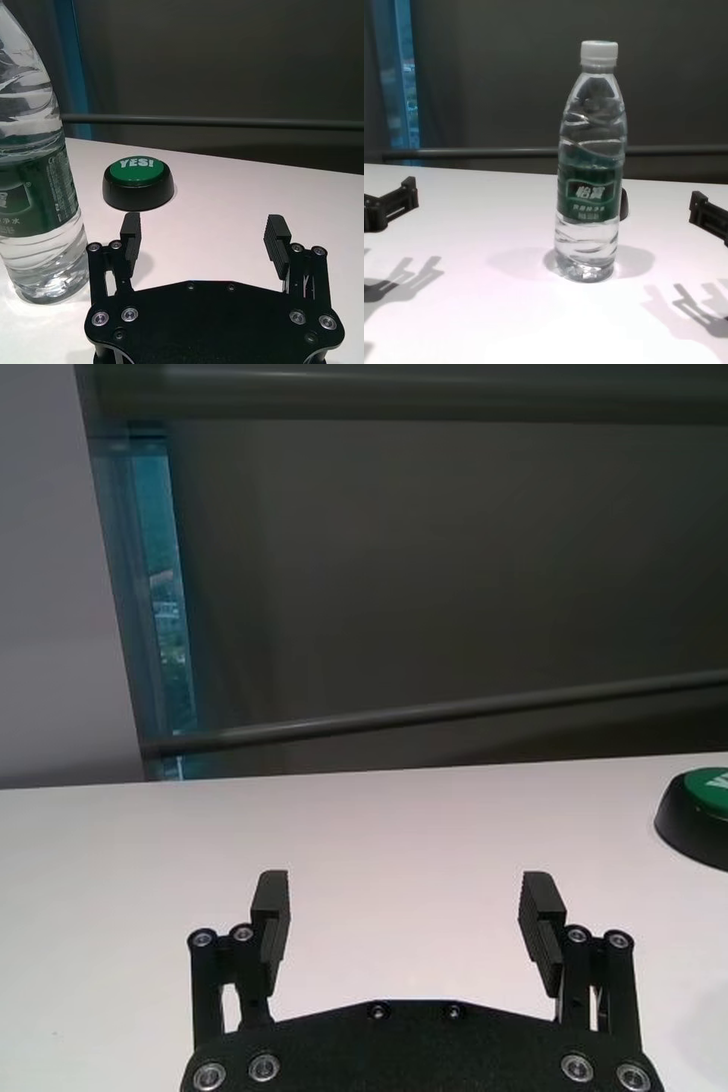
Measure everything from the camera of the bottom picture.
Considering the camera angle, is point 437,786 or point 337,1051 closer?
point 337,1051

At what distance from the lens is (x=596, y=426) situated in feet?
2.853

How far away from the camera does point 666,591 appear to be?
38.85 inches

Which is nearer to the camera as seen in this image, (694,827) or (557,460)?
(694,827)

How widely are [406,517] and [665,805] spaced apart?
615 millimetres

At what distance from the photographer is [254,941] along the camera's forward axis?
0.141 metres

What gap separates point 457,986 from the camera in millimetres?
263

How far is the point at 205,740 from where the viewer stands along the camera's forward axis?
0.702 meters

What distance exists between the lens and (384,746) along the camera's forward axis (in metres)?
0.992

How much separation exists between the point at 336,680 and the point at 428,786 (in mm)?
494

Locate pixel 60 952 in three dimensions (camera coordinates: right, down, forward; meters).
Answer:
(-0.149, 0.110, 0.291)

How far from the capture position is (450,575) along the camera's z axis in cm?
90.3

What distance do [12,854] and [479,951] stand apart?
0.967 feet

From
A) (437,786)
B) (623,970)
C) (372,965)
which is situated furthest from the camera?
(437,786)

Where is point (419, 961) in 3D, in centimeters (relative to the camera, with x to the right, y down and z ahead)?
(2.6, 11.0, 27.8)

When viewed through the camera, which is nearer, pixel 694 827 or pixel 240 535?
pixel 694 827

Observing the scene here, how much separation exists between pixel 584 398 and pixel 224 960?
0.745 meters

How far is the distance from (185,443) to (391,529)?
0.298 m

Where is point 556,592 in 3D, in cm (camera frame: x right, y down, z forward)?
(30.9, -21.8, 94.8)

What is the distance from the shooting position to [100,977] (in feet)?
0.902

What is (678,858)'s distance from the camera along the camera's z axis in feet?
1.151

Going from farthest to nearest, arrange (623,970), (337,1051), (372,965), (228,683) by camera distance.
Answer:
(228,683)
(372,965)
(623,970)
(337,1051)

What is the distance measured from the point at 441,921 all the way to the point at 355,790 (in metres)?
0.160
